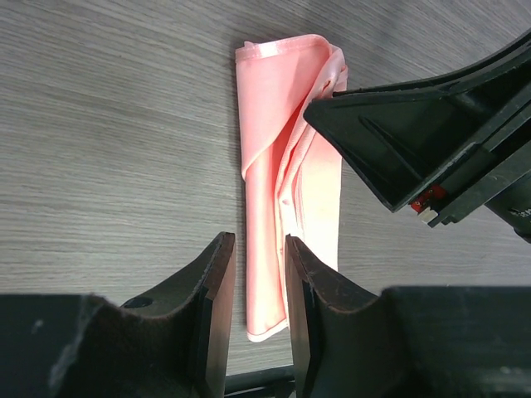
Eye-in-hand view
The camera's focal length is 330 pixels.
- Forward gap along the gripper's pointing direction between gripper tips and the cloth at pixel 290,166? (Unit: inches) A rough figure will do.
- Looks like 4in.
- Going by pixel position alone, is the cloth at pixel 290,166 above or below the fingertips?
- The cloth at pixel 290,166 appears above the fingertips in the picture.
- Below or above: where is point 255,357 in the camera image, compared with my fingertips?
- In the camera image, point 255,357 is below the fingertips.
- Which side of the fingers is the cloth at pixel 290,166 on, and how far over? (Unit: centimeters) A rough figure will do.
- 2cm to the right.
